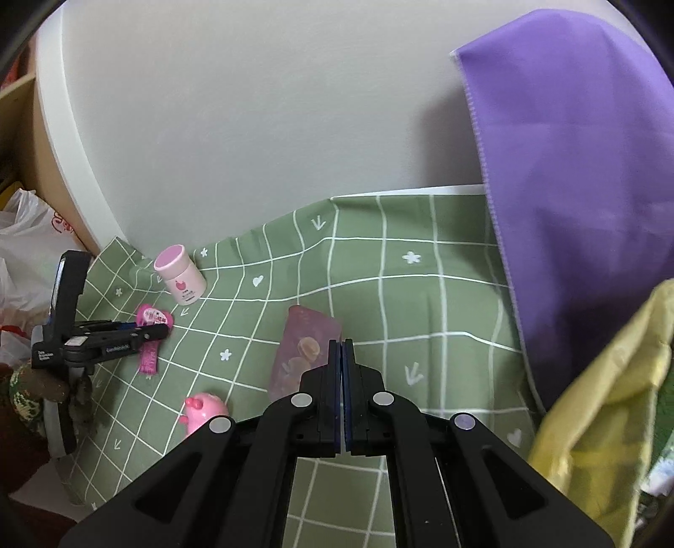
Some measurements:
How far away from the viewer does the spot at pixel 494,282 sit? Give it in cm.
17.5
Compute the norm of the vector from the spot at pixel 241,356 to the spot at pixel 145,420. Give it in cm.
13.7
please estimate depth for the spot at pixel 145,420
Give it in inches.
7.3
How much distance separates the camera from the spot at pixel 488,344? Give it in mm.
151
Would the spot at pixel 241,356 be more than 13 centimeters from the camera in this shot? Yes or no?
Yes
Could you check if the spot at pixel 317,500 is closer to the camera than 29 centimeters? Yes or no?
Yes
